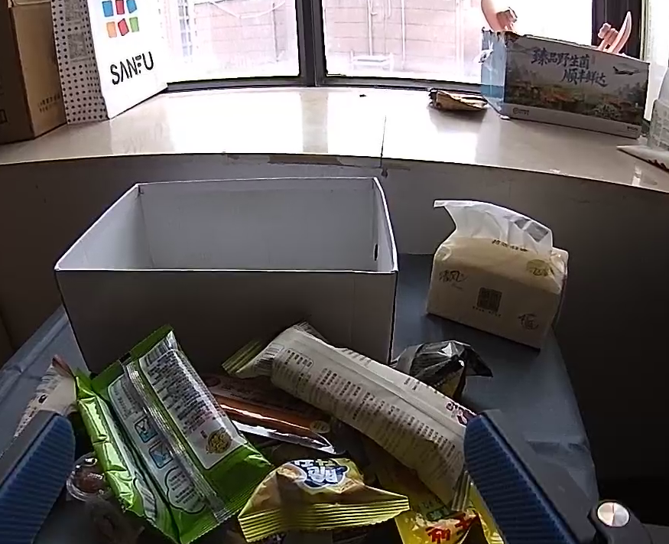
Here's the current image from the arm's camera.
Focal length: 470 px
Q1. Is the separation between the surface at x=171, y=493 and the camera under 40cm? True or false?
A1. true

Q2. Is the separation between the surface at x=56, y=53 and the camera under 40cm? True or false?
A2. false

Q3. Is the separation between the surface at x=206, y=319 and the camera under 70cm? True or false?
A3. true

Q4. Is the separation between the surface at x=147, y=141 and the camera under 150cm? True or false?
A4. true

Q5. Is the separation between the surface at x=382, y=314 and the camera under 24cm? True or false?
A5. false

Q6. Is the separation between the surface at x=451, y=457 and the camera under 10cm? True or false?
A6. false

